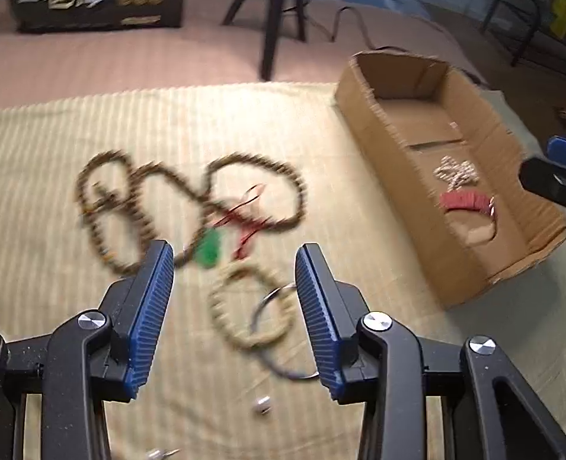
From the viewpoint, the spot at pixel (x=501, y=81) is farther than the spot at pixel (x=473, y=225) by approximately 103.5 cm.
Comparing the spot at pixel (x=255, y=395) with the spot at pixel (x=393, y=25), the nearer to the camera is the spot at pixel (x=255, y=395).
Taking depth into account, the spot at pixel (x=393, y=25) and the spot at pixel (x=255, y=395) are 62.7 cm apart.
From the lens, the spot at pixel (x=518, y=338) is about 29.2 cm away.
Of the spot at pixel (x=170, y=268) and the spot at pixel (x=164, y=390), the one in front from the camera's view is the spot at pixel (x=170, y=268).
